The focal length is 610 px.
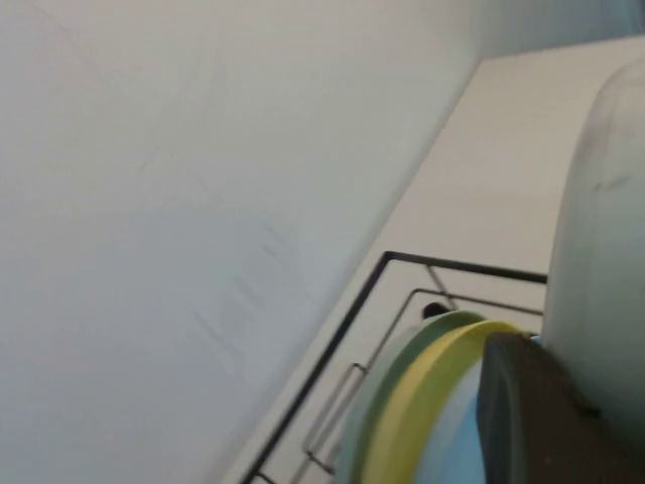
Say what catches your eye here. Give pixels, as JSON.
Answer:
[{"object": "yellow plate", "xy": [423, 404]}]

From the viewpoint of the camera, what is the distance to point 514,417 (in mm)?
82

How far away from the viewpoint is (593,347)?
0.093 m

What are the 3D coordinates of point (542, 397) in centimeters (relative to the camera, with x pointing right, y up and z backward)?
(3.2, -2.1, -8.7)

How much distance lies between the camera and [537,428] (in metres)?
0.079

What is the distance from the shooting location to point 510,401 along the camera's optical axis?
8.6 cm

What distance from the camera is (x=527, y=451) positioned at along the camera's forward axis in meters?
0.073

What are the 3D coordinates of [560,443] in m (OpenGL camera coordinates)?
(0.030, -0.024, -0.075)

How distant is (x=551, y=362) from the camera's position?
0.331 ft

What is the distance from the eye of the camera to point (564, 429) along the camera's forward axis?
0.079 metres

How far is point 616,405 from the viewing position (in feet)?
0.301
